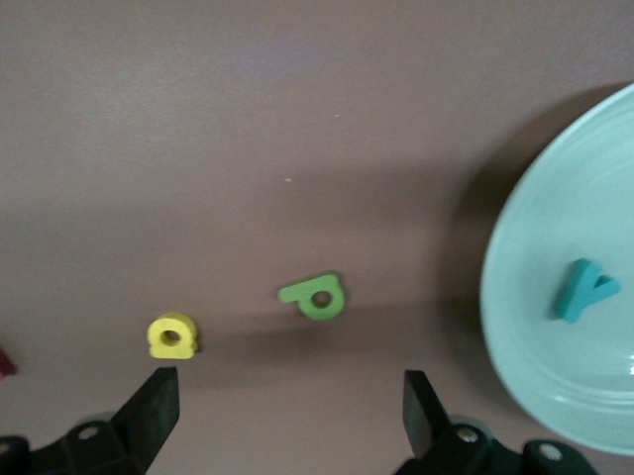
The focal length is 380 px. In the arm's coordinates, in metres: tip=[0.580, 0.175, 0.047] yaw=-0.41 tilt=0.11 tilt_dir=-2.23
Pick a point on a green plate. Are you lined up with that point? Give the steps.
Green plate: pixel (554, 327)
Spot straight below the gripper: (301, 324)
Offset right in the image ≈ 0.139 m
Offset up in the image ≈ -0.001 m
Image right, in the arm's axes = (cos(yaw), sin(yaw)) = (cos(-0.41), sin(-0.41)) = (0.917, -0.399)
Image up, in the arm's axes = (-sin(yaw), cos(yaw)) = (0.399, 0.917)
Move = offset right * image right + offset up * image up = 0.139 * (0.917, -0.399) + (-0.001) * (0.399, 0.917) = (0.127, -0.056) m
New position = tip + move = (0.580, 0.175) + (0.127, -0.056) = (0.707, 0.119) m
Distance to move = sqrt(0.127^2 + (-0.056)^2) = 0.139 m
Lined up (within 0.02 m)? 0.139 >= 0.02, so no
